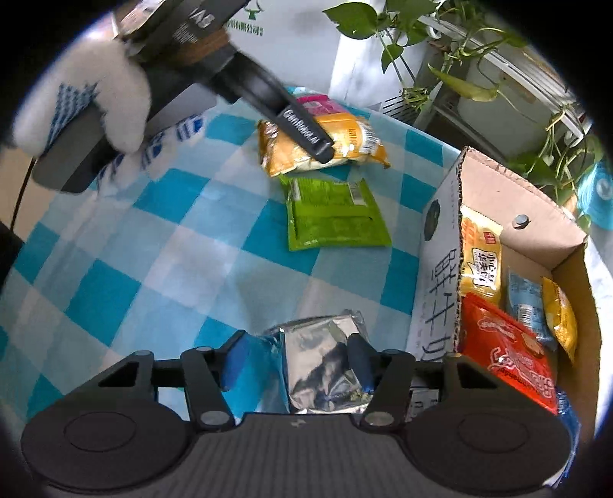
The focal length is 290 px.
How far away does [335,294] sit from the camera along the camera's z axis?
0.206m

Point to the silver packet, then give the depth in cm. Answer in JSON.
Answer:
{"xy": [321, 364], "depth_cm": 12.6}

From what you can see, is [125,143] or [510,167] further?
[510,167]

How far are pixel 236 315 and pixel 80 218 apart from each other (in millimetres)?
179

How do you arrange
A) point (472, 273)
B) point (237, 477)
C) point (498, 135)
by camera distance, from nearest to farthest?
point (237, 477), point (472, 273), point (498, 135)

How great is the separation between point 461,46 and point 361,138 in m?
0.166

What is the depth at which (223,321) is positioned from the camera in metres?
0.187

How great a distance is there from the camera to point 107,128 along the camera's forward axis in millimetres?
117

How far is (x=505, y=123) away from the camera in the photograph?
1.271 ft

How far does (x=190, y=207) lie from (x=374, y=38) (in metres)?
0.343

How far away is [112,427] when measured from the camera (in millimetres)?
44

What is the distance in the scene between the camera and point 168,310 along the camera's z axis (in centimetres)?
18.5

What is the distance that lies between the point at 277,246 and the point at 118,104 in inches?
5.92

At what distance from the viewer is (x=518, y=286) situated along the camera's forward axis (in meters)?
0.196

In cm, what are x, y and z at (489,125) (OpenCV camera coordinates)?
(37.6, -27.2, 42.5)

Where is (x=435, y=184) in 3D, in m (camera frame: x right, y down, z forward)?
(0.156, -0.089, 0.293)

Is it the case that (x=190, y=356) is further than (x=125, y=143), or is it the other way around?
(x=125, y=143)

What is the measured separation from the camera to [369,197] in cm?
24.1
